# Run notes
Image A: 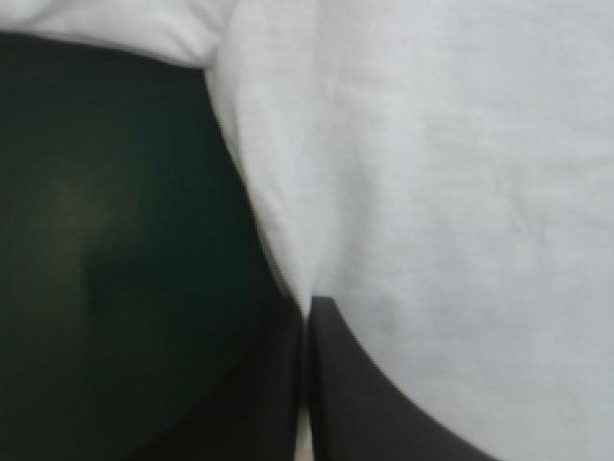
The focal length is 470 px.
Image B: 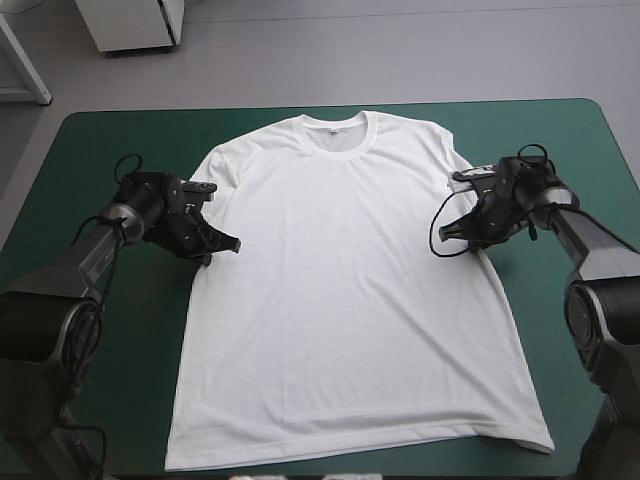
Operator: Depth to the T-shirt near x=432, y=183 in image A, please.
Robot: 4.6 inches.
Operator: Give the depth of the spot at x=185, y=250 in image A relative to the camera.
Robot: 4.6 inches.
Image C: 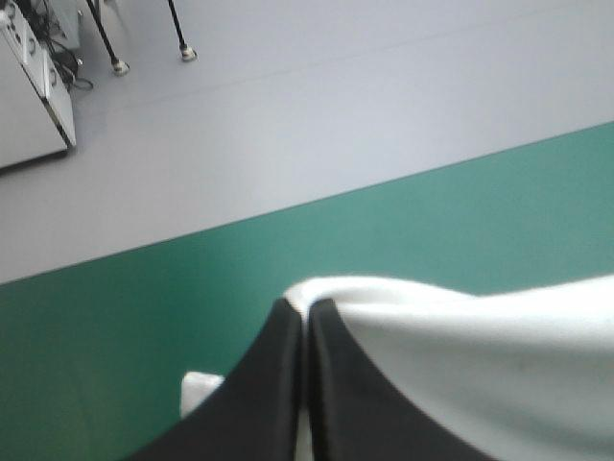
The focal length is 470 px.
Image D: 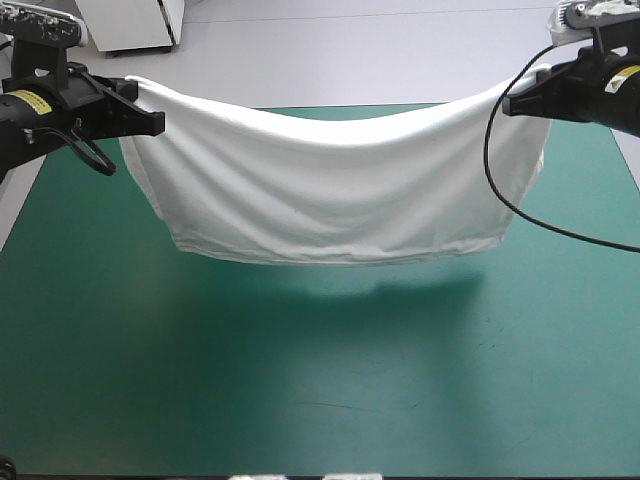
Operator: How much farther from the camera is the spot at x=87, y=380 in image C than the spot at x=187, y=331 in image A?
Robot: 16.6 inches.
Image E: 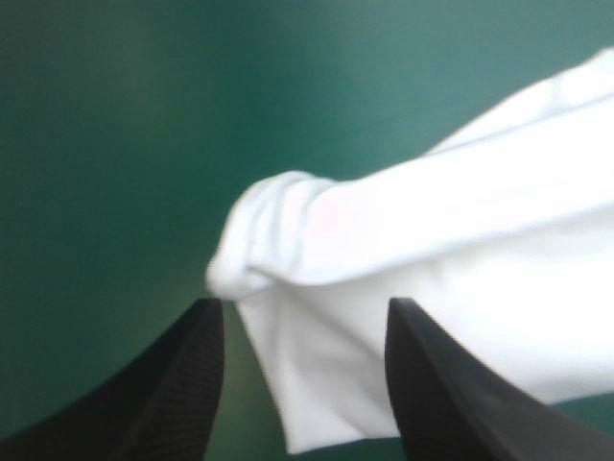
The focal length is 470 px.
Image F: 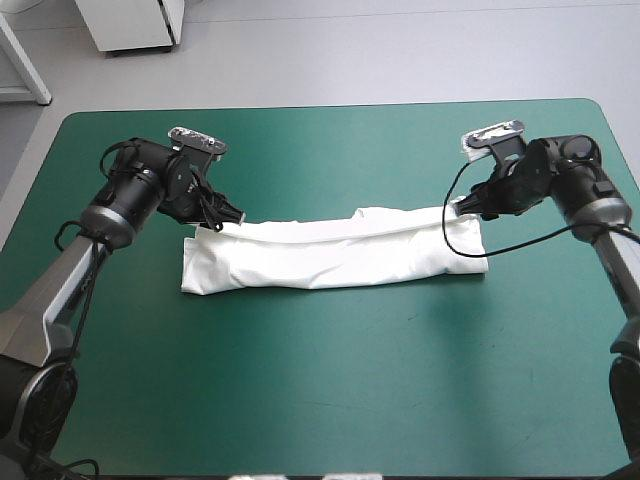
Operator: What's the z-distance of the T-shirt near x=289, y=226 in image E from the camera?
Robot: 9.5 inches.
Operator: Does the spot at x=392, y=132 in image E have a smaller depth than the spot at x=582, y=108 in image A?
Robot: No.
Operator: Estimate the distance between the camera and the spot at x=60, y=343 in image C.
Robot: 22.8 inches.
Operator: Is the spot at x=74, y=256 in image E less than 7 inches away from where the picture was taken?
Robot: No.
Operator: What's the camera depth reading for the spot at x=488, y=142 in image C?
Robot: 30.9 inches.
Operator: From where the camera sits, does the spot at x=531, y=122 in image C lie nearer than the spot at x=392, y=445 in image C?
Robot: No.
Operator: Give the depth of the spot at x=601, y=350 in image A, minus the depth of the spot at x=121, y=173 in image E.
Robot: -5.6 inches.
